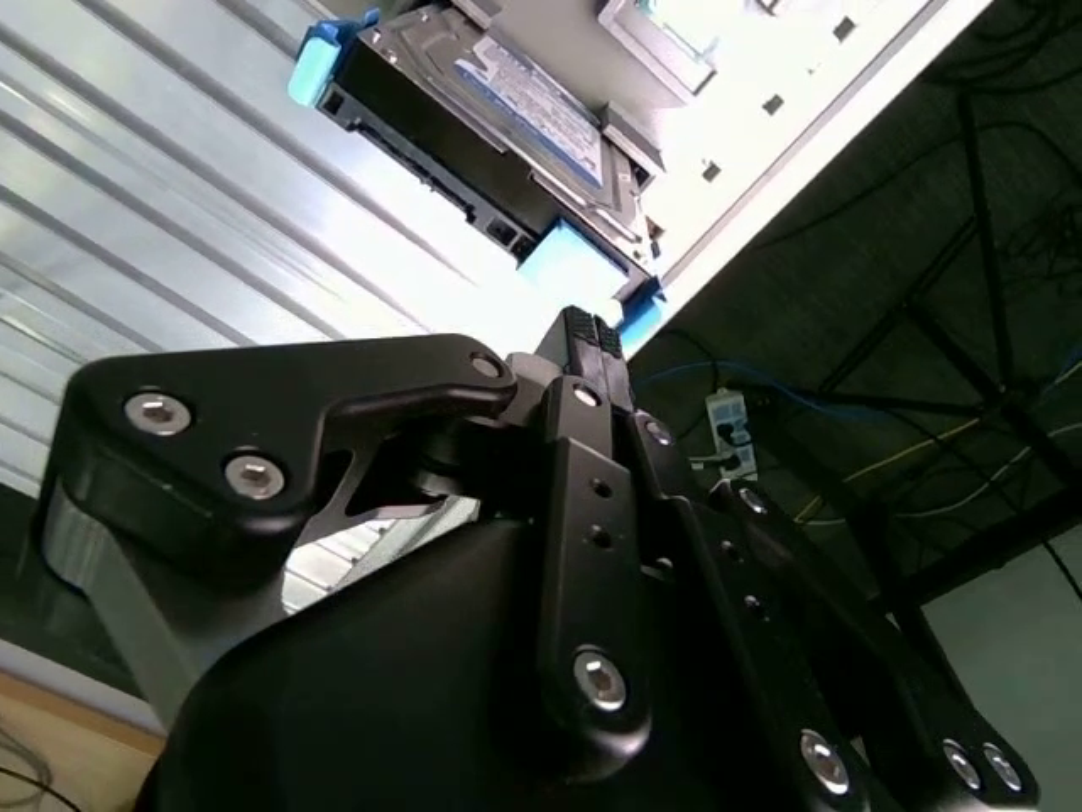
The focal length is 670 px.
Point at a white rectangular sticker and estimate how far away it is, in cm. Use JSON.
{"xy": [509, 83], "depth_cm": 22.7}
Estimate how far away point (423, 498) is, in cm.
11.0
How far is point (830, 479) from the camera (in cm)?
141.5
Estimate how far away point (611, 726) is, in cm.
6.1
